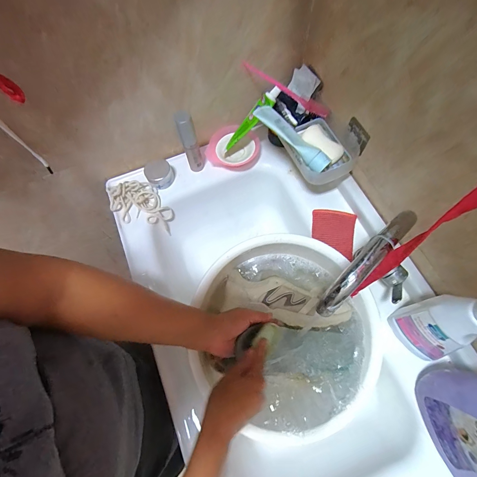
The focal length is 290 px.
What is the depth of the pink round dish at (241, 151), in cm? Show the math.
Edges: (204, 150), (260, 150)
True size ≈ 12.9 cm
Apparent size = 260 − 204 = 56 px
Distance from the camera = focal length × true size / apparent size = 290 × 12.9 / 56 = 66.8 cm
